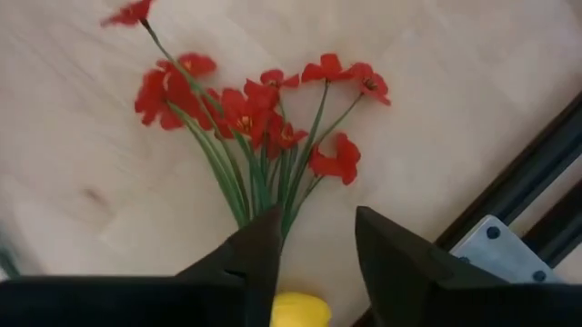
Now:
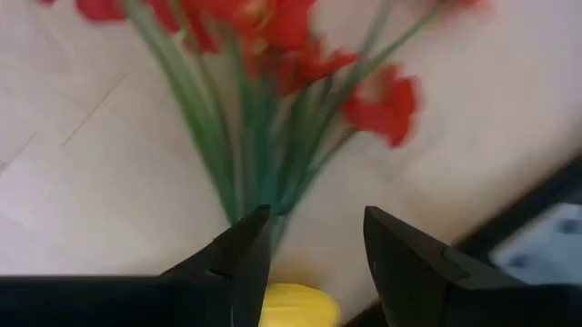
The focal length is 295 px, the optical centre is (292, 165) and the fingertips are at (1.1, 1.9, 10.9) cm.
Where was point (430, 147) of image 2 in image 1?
[377, 183]
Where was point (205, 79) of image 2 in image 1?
[227, 154]
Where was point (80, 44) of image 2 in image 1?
[161, 143]
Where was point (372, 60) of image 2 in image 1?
[324, 131]
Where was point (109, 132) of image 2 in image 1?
[173, 191]
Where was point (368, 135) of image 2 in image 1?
[331, 179]
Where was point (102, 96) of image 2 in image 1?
[171, 171]
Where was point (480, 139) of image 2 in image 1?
[414, 174]
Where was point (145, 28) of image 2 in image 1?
[193, 129]
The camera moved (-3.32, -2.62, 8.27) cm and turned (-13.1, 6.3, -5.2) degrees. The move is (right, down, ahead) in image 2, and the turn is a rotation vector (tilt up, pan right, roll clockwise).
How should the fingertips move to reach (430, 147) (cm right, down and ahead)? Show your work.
Match in image 1: (377, 183)
Lens distortion: small
Corrected for the turn = (377, 183) rotated by (13.1, -6.3, 5.2) degrees = (344, 122)
Shift in x = 344 - 430 = -86 px
Pixels from centre = 344 - 292 = 52 px
Depth = (focal length * move right - pixels from centre * move ahead) / shift = (295 * (-3.32) - 52 * 8.27) / (-86) = (-979.4 - 430.04) / (-86) = -1409.44 / (-86) = 16.4 cm
Right of the camera = (x - centre x) * depth / focal length = (430 - 292) * 16.4 / 295 = 7.7 cm
Down from the camera = (y - centre y) * depth / focal length = (147 - 165) * 16.4 / 295 = -1.0 cm
From the fingertips = (right, down, depth) - fingertips = (7.7, -1.0, 16.4) - (1.1, 1.9, 10.9) = (6.6, -2.9, 5.5) cm
Is that point where the fingertips would close? no
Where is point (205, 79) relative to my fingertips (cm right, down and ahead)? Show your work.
Match in image 1: (227, 154)
Lens distortion: small
Corrected for the turn = (227, 154) rotated by (13.1, -6.3, 5.2) degrees = (193, 75)
Shift in x = 193 - 205 = -12 px
Pixels from centre = 193 - 292 = -99 px
Depth = (focal length * move right - pixels from centre * move ahead) / shift = (295 * (-3.32) - (-99) * 8.27) / (-12) = (-979.4 - (-818.73)) / (-12) = -160.67 / (-12) = 13.4 cm
Right of the camera = (x - centre x) * depth / focal length = (205 - 292) * 13.4 / 295 = -4.0 cm
Down from the camera = (y - centre y) * depth / focal length = (79 - 165) * 13.4 / 295 = -3.9 cm
From the fingertips = (right, down, depth) - fingertips = (-4.0, -3.9, 13.4) - (1.1, 1.9, 10.9) = (-5.1, -5.8, 2.5) cm
Is that point where the fingertips would close? no
